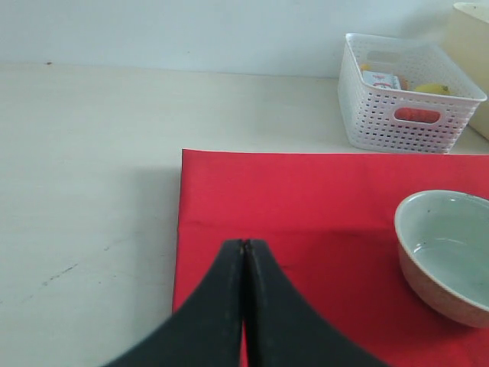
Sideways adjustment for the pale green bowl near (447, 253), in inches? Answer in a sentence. Seen from the wrist camera, the pale green bowl near (447, 253) is offset from the fingertips by 7.2 in right.
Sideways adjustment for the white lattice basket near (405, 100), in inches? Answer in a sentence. Seen from the wrist camera, the white lattice basket near (405, 100) is offset from the fingertips by 7.4 in right.
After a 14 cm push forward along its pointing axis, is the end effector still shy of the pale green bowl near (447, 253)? yes
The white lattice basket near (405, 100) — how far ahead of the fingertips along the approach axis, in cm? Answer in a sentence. Ignoring sideways offset, the white lattice basket near (405, 100) is ahead of the fingertips along the tool axis by 34.1 cm.
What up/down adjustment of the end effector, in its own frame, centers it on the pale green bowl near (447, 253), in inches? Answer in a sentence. The gripper's vertical error to the pale green bowl near (447, 253), expressed in its own frame, is 4.8 in down.
